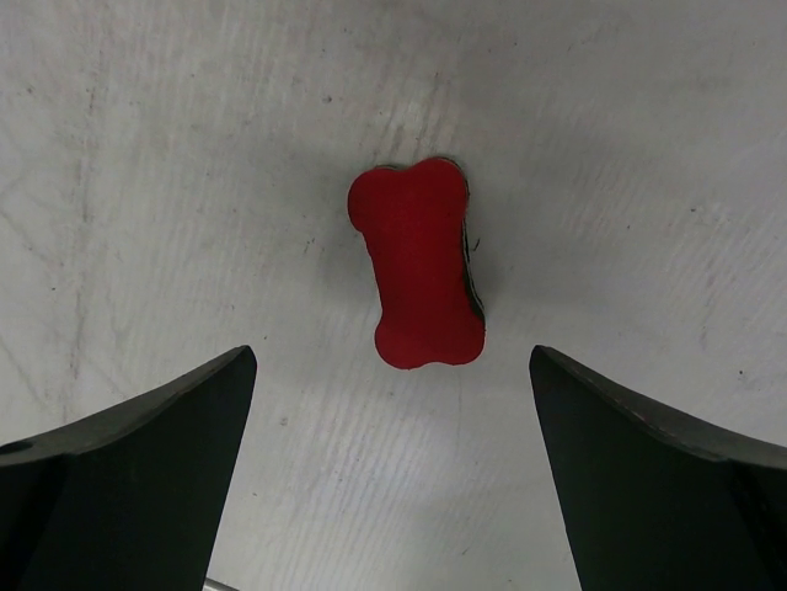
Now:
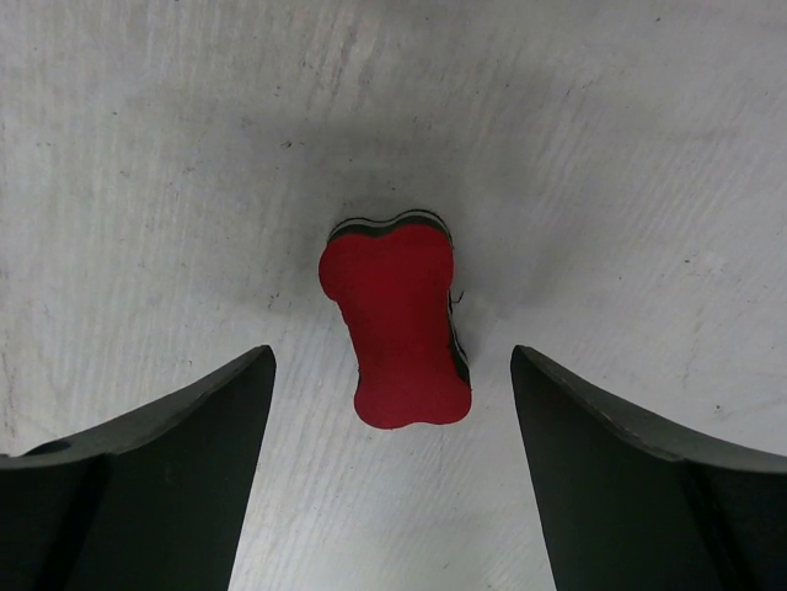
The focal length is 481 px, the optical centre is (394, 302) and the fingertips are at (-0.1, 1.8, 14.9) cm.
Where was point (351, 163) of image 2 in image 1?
[381, 115]
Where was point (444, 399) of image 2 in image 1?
[459, 338]
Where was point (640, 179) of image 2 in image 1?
[640, 128]
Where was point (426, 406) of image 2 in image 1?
[442, 346]
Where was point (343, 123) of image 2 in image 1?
[375, 80]
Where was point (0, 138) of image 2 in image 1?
[103, 98]
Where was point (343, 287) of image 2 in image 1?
[368, 218]
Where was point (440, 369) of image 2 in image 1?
[455, 306]
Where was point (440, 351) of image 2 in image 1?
[455, 286]
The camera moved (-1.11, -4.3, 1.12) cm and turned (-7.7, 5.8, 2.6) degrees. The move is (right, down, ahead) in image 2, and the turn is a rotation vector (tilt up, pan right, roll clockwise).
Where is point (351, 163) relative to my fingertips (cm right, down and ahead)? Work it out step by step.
Match in image 1: (381, 115)
Lens distortion: small
Without the rotation = (381, 115) rotated by (7.7, -5.8, -2.6) degrees = (319, 36)
Shift in y = 36 - 163 = -127 px
Pixels from centre = 36 - 302 = -266 px
Depth = (focal length * move down - pixels from centre * move ahead) / shift = (481 * (-4.3) - (-266) * 1.12) / (-127) = (-2068.3 - (-297.92)) / (-127) = -1770.38 / (-127) = 13.9 cm
Right of the camera = (x - centre x) * depth / focal length = (351 - 394) * 13.9 / 481 = -1.2 cm
Down from the camera = (y - centre y) * depth / focal length = (163 - 302) * 13.9 / 481 = -4.0 cm
From the fingertips = (right, down, depth) - fingertips = (-1.2, -4.0, 13.9) - (-0.1, 1.8, 14.9) = (-1.1, -5.8, -1.0) cm
Between the fingers? no
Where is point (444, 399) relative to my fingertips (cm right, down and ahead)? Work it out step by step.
Match in image 1: (459, 338)
Lens distortion: small
Without the rotation = (459, 338) rotated by (7.7, -5.8, -2.6) degrees = (410, 271)
Shift in y = 271 - 399 = -128 px
Pixels from centre = 271 - 302 = -31 px
Depth = (focal length * move down - pixels from centre * move ahead) / shift = (481 * (-4.3) - (-31) * 1.12) / (-128) = (-2068.3 - (-34.72)) / (-128) = -2033.58 / (-128) = 15.9 cm
Right of the camera = (x - centre x) * depth / focal length = (444 - 394) * 15.9 / 481 = 1.7 cm
Down from the camera = (y - centre y) * depth / focal length = (399 - 302) * 15.9 / 481 = 3.2 cm
From the fingertips = (right, down, depth) - fingertips = (1.7, 3.2, 15.9) - (-0.1, 1.8, 14.9) = (1.8, 1.4, 1.0) cm
Between the fingers? maybe
